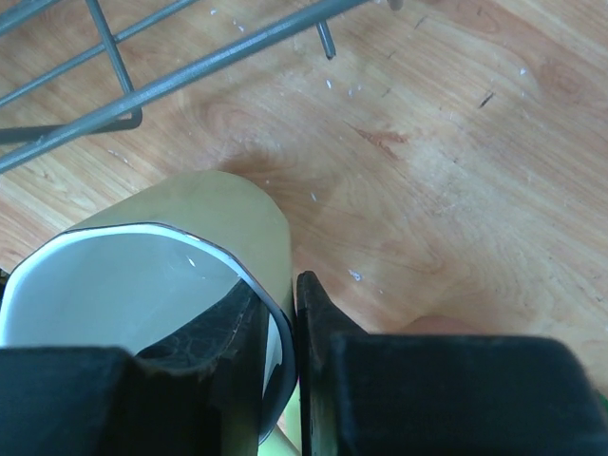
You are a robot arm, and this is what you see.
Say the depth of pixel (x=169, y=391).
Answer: approximately 4.6 cm
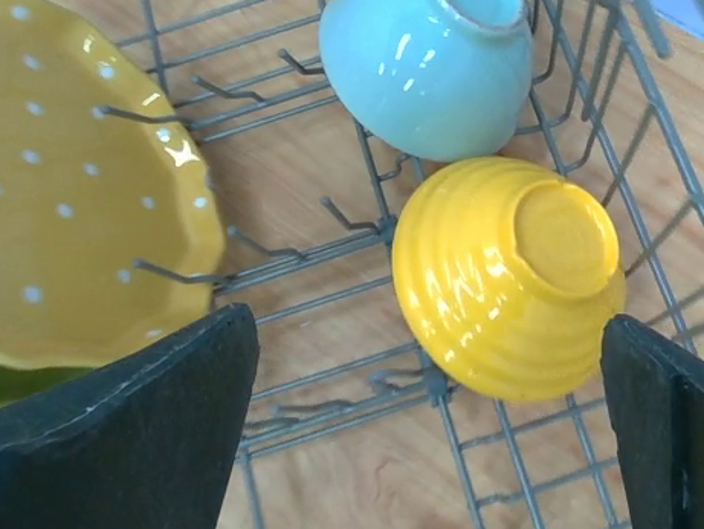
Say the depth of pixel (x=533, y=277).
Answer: approximately 26.5 cm
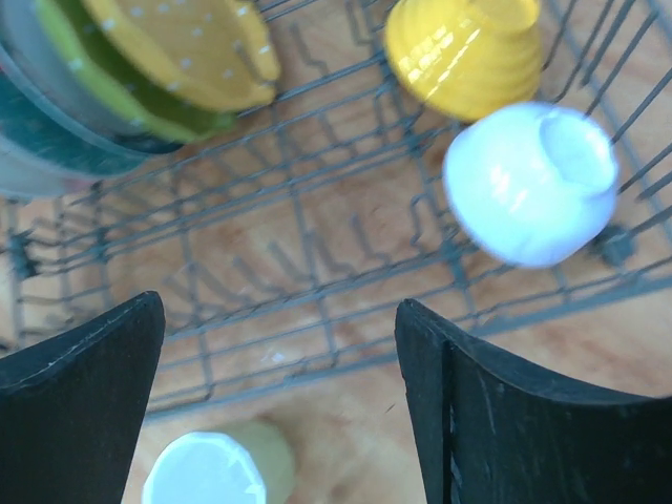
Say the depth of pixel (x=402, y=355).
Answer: approximately 13.8 cm
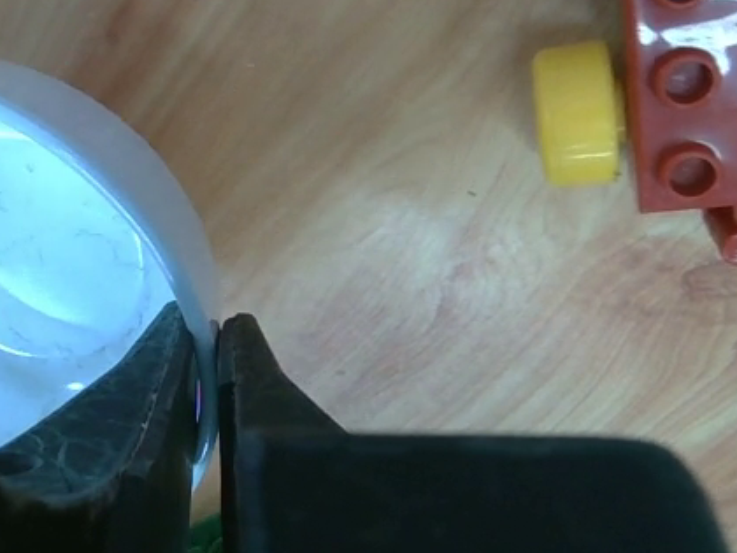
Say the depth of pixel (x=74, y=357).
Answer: approximately 17.2 cm
